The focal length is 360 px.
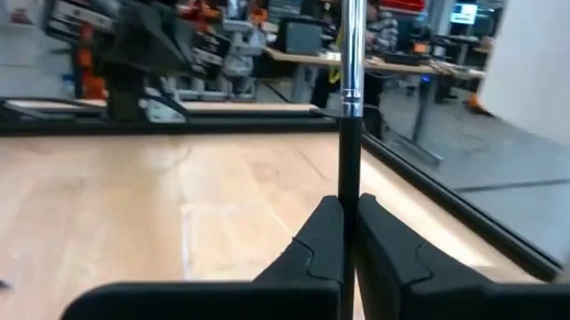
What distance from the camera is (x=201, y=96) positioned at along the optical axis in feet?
6.87

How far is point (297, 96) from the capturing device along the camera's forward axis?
2494mm

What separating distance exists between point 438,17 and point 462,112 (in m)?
1.16

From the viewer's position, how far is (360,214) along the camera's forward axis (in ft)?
0.29

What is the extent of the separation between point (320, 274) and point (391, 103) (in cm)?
380.4

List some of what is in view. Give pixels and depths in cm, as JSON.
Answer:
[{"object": "stick", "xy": [350, 114], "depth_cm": 9.4}]

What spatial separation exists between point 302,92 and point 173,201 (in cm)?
219.0

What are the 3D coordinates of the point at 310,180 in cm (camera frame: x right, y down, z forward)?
(3.4, 2.6, 45.5)

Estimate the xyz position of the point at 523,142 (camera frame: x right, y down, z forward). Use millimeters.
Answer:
(2432, -178, 3442)

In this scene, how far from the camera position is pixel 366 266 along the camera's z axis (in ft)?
0.27

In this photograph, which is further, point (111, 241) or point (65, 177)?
point (65, 177)

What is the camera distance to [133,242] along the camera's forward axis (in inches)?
12.39

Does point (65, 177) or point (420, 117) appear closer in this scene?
point (65, 177)

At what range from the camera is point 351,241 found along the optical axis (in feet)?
0.30

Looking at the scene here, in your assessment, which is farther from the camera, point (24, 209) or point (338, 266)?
point (24, 209)

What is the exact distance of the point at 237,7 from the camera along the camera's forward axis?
6.398 ft

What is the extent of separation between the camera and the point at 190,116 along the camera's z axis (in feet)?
1.89

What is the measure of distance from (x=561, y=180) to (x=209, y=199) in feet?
10.51
